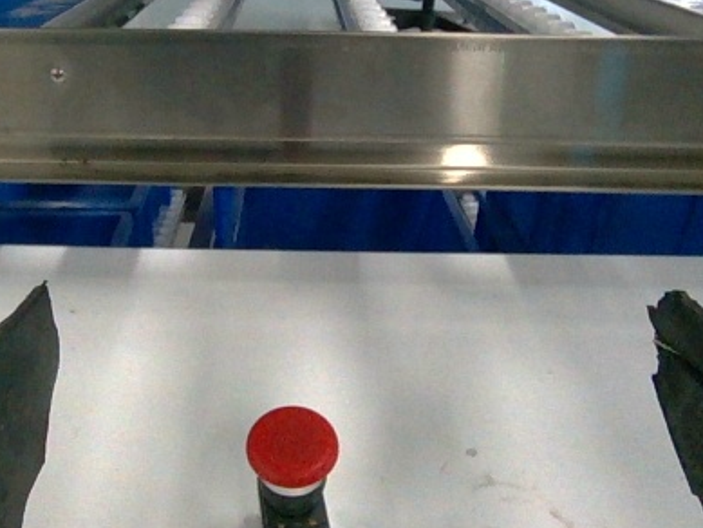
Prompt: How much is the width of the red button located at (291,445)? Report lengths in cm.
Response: 3.7 cm.

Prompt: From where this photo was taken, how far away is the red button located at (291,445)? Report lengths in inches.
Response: 11.8 in.

